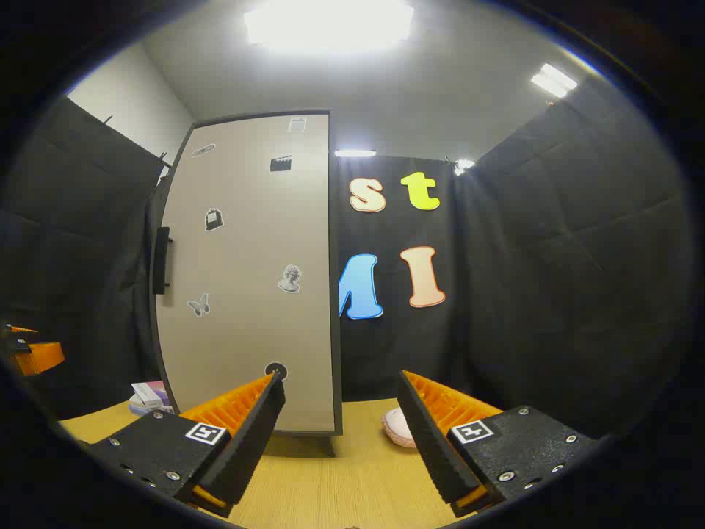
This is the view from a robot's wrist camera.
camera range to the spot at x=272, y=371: 14.2 in.
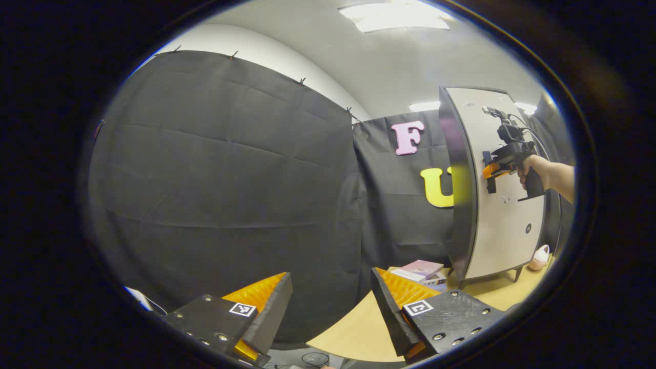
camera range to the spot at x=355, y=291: 41.1 in.
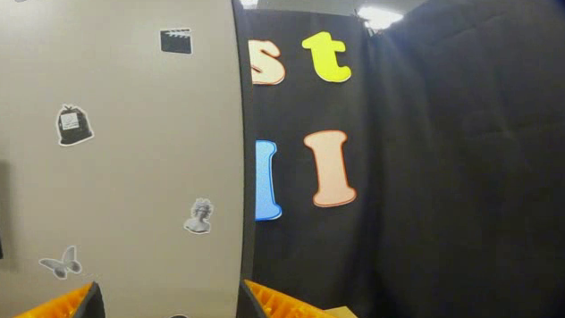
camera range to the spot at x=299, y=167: 39.9 in.
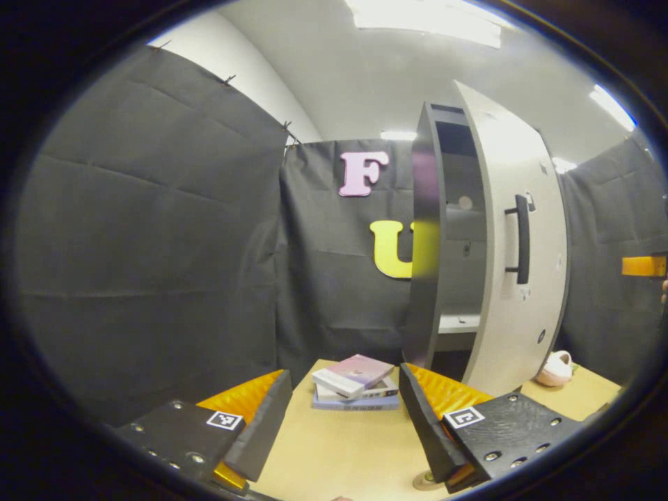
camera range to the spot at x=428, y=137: 19.1 in.
